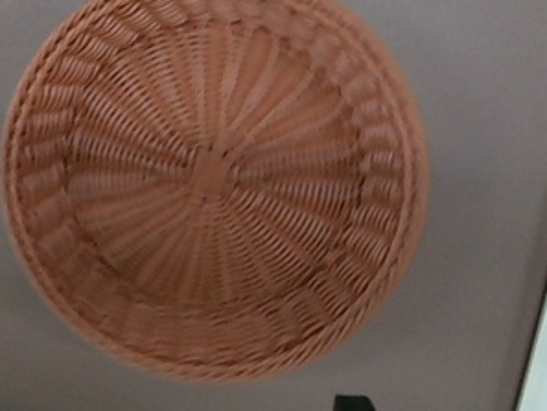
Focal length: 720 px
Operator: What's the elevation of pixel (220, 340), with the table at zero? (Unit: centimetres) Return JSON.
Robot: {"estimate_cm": 3}
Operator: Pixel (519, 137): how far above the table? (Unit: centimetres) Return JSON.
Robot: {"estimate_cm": 0}
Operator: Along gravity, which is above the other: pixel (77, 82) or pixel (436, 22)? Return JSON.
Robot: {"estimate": "pixel (77, 82)"}
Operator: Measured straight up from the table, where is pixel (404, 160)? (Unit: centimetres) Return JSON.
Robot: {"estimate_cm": 6}
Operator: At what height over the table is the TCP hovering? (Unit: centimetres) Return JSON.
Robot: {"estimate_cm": 39}
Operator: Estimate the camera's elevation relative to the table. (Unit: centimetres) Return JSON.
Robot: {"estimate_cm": 54}
